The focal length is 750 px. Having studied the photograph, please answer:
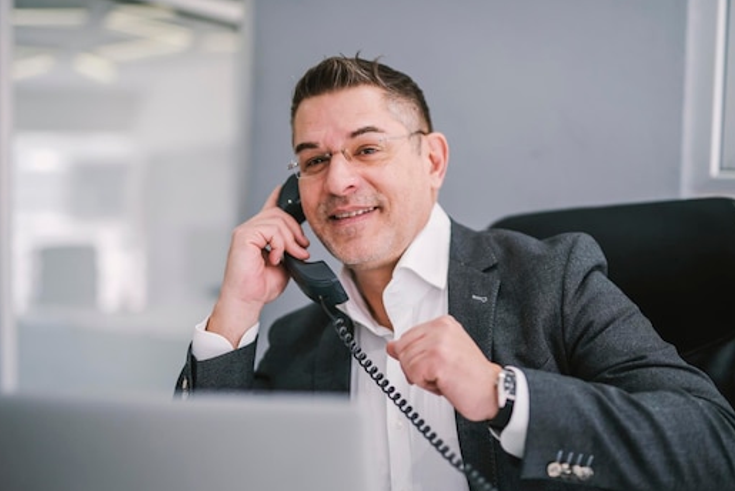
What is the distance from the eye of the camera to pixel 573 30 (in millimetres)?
1689

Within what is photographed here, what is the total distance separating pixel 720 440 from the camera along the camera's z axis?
0.98 metres

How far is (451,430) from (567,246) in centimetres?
35

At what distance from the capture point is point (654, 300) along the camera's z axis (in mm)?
1216

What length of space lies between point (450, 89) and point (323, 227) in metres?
0.58

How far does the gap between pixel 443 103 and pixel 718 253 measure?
2.61ft

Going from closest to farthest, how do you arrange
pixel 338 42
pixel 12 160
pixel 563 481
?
pixel 563 481, pixel 338 42, pixel 12 160

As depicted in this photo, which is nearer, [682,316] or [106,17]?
[682,316]

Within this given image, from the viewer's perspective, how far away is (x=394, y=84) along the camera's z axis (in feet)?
4.59

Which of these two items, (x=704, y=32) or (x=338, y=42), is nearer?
(x=704, y=32)

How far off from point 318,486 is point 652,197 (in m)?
1.34

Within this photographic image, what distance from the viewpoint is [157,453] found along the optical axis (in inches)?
22.2

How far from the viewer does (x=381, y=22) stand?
6.07ft

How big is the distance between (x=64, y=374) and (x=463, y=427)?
107 inches

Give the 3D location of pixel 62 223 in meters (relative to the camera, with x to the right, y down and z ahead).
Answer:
(-1.38, -0.10, 3.38)

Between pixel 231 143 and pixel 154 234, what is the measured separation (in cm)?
56

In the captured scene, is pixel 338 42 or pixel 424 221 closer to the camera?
pixel 424 221

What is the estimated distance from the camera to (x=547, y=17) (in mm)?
1709

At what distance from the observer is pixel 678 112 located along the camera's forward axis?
63.5 inches

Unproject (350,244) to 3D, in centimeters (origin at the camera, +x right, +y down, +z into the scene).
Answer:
(-3, 0, 134)

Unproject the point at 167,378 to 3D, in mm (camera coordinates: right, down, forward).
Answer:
(-915, 611, 3418)

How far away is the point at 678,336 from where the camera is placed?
3.90 ft

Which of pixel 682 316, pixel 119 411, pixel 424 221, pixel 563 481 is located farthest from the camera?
pixel 424 221
